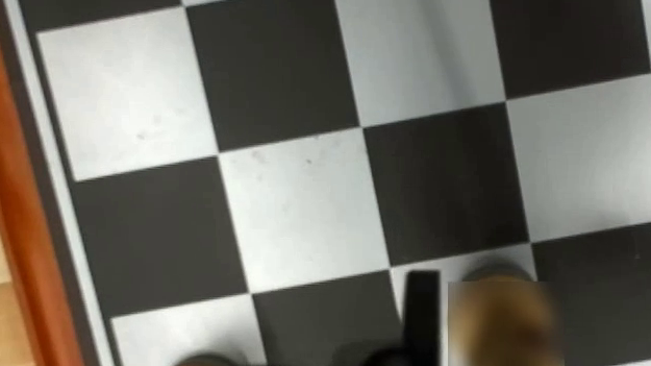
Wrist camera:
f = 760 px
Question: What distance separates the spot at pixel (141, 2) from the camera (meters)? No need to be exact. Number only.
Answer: 0.22

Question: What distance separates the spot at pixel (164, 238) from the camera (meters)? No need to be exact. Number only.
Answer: 0.22

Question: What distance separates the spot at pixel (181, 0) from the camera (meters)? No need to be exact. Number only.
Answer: 0.21

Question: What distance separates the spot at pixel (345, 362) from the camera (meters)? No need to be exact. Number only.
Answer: 0.22

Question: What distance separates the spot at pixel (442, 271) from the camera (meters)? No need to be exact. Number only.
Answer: 0.21

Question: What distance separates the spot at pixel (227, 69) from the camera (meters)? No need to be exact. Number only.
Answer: 0.21

